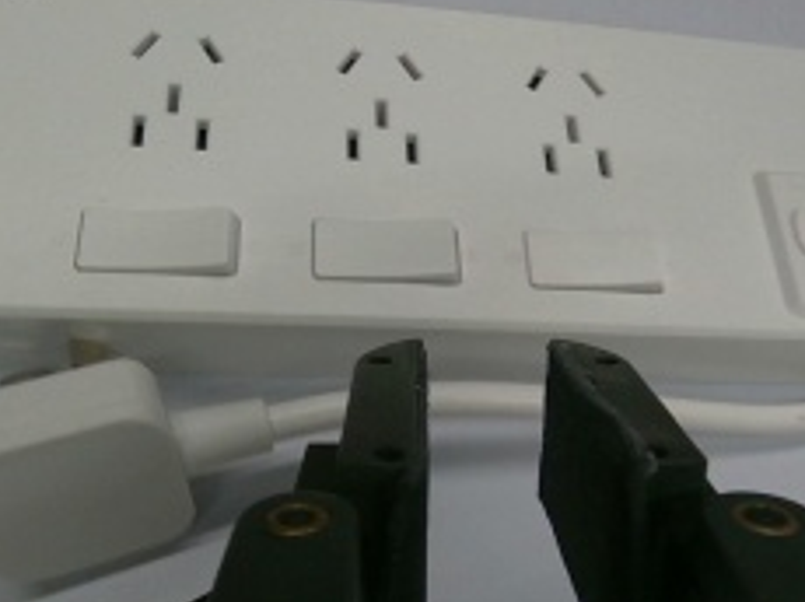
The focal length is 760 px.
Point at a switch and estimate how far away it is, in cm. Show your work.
Pixel: (180, 243)
Endpoints: (78, 241), (236, 241)
Span in pixels = 236 - 78 = 158 px
Actual span ≈ 2.9 cm
Depth = focal length × actual span / span in pixels = 760 × 2.9 / 158 = 13.9 cm
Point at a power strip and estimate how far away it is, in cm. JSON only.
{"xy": [246, 180], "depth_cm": 15.4}
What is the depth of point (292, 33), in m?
0.171
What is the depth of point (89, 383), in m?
0.125
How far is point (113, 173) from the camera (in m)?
0.150
